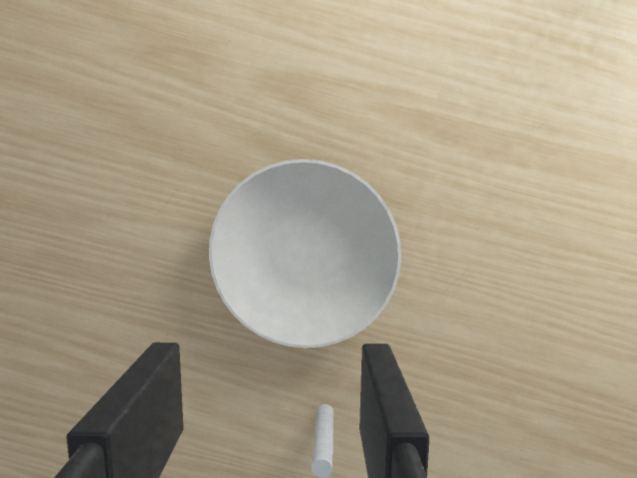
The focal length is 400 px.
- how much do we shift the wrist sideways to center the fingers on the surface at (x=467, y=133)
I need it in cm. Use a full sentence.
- Lining my fingers up with the surface at (x=467, y=133) takes a sideways move of 17 cm right.
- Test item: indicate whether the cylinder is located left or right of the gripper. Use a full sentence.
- For alignment with the cylinder, the direction of travel is right.
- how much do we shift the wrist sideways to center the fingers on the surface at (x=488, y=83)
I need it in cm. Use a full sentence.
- Measured left/right from the fingertips, the surface at (x=488, y=83) sits 18 cm right.
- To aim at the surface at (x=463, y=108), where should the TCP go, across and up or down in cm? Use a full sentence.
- To face the surface at (x=463, y=108) head-on, the hand should translate 16 cm right and 12 cm up.
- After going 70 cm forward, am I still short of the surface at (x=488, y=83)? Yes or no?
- No
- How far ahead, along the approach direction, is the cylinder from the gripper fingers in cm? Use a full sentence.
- The axial distance from the jaws to the cylinder is 27 cm.
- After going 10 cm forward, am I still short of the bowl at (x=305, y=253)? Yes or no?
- Yes
